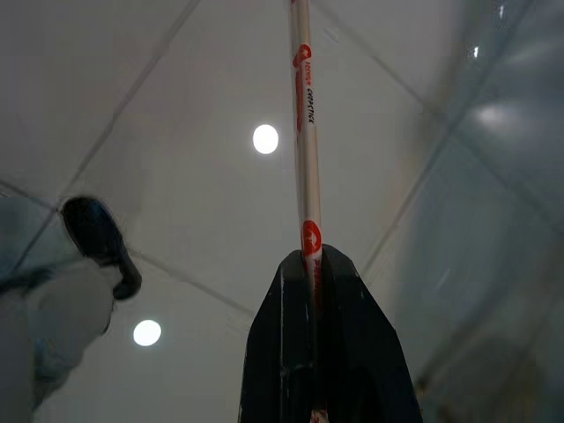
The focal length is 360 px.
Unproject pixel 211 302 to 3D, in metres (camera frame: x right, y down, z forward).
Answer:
(-0.131, 0.178, 0.678)

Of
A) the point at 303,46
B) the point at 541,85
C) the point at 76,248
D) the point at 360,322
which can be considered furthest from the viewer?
the point at 541,85

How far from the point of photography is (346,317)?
7.4cm

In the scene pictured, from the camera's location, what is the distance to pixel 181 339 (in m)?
0.67

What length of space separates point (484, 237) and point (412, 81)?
42.9 cm

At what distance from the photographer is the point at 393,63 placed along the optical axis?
2.420 ft

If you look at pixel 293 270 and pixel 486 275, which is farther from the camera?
pixel 486 275

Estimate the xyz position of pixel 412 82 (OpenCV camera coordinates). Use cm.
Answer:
(27.8, -26.6, 75.7)

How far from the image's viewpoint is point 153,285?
25.35 inches

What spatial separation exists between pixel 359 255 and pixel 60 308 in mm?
560

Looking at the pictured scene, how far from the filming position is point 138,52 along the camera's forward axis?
59.1 cm

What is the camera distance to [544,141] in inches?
35.66

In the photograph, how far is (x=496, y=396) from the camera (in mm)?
967

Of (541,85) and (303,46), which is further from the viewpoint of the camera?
(541,85)

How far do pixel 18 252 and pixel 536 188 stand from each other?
113.6 cm

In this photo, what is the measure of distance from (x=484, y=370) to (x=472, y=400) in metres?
0.08

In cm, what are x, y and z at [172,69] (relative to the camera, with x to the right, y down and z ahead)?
(-18.5, -23.6, 60.9)

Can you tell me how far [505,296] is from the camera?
93.7cm

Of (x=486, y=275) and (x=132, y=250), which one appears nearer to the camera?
(x=132, y=250)

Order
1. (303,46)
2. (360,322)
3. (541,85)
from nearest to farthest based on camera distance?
1. (360,322)
2. (303,46)
3. (541,85)

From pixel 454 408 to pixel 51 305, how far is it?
0.98 m

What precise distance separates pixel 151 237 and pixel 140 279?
0.255 feet

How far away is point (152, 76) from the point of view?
0.60 meters
